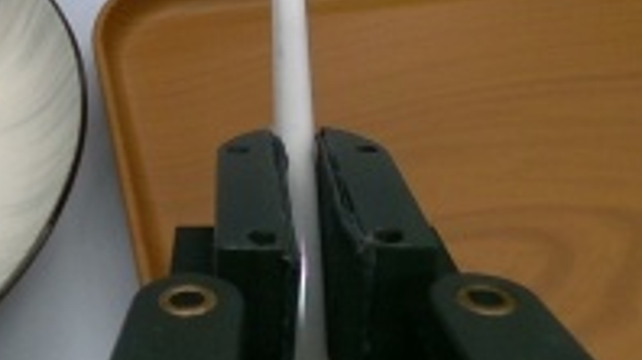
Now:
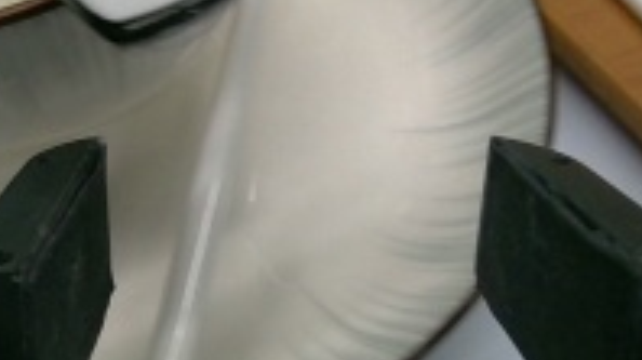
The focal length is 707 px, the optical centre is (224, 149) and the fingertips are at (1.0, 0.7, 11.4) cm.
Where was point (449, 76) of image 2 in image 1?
[11, 228]
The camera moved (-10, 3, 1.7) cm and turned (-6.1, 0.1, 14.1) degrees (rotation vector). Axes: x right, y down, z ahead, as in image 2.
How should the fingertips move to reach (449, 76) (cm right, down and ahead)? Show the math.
In image 1: (11, 228)
Lens distortion: small
Corrected for the turn = (11, 228) rotated by (6.1, -0.1, -14.1) degrees = (28, 202)
Disparity in x = 28 - 449 = -421 px
Pixels from centre = 28 - 224 = -196 px
Depth = (focal length * move right - pixels from centre * move ahead) / disparity = (707 * (-10) - (-196) * 1.7) / (-421) = (-7070 - (-333.2)) / (-421) = -6736.8 / (-421) = 16.0 cm
Right of the camera = (x - centre x) * depth / focal length = (449 - 224) * 16.0 / 707 = 5.1 cm
Down from the camera = (y - centre y) * depth / focal length = (76 - 149) * 16.0 / 707 = -1.7 cm
From the fingertips = (right, down, depth) - fingertips = (5.1, -1.7, 16.0) - (1.0, 0.7, 11.4) = (4.1, -2.4, 4.6) cm
Is that point where the fingertips would close? no
